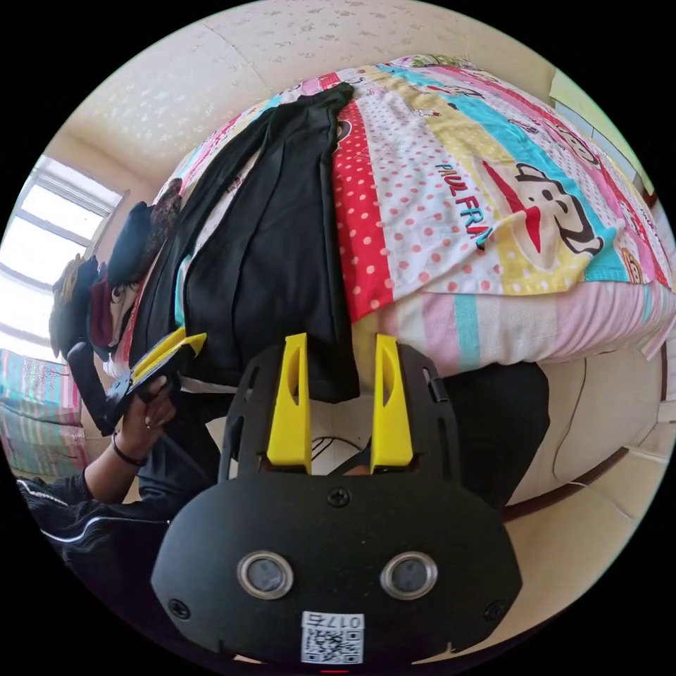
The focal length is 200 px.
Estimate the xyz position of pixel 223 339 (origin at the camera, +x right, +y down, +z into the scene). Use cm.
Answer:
(-14.7, -0.5, 22.9)

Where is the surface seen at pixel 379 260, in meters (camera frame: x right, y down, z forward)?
(0.040, -0.080, 0.177)

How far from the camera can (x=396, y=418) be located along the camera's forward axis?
0.072m

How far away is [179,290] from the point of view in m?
0.291

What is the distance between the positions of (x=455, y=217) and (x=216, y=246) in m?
0.360

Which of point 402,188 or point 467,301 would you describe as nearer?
point 467,301

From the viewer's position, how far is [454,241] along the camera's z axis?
159mm

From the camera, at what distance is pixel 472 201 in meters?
0.154

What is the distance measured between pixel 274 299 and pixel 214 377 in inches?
5.73

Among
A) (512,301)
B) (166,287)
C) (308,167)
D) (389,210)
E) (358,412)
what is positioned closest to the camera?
(512,301)

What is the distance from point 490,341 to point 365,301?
130 millimetres

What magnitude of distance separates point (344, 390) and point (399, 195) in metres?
0.229

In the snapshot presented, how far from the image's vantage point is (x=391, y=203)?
0.187 m

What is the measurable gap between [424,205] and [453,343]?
15.5cm

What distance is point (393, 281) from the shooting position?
0.170m

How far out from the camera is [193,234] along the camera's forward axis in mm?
327

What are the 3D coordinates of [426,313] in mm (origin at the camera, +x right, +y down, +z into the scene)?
(81, -27, 169)

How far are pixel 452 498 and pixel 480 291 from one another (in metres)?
0.169

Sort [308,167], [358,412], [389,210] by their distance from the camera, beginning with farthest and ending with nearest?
[358,412] → [308,167] → [389,210]

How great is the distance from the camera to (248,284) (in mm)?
228

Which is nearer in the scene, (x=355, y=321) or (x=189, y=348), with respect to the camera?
(x=355, y=321)

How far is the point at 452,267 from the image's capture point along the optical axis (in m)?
0.155

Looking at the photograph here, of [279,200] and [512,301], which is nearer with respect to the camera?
[512,301]
